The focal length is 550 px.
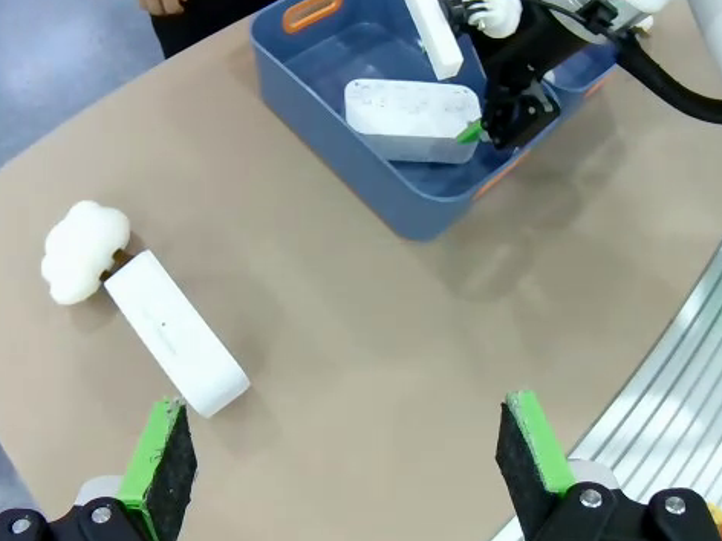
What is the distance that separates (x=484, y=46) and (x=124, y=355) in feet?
1.31

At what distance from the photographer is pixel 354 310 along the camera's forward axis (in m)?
0.50

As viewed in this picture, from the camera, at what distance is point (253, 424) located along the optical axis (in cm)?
45.2

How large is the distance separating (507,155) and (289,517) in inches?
16.67

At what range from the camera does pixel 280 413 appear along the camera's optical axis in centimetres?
45.8

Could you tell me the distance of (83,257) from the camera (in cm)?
44.2

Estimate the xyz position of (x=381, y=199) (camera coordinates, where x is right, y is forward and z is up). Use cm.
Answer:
(1.9, 50.7, 6.5)

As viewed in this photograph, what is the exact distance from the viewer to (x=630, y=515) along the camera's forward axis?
94 mm

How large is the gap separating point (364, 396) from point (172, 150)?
314 millimetres

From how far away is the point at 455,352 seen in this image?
0.50 m

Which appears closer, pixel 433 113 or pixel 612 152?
pixel 433 113

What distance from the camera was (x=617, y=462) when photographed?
62.1 cm

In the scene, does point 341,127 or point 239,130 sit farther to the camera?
point 239,130

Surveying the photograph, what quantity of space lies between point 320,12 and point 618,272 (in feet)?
1.41

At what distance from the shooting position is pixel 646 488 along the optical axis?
0.61 meters

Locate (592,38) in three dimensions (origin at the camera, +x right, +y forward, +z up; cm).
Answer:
(16.5, 34.7, 16.3)

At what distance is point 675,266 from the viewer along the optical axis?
566 mm

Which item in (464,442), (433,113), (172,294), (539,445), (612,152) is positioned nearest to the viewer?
(539,445)

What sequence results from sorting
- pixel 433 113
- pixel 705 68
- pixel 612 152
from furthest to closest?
pixel 705 68
pixel 612 152
pixel 433 113

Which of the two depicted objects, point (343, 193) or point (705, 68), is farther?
point (705, 68)

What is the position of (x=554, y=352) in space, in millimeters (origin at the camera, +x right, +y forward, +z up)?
(187, 510, -79)

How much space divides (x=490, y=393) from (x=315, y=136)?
29.5 centimetres

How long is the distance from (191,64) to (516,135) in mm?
376
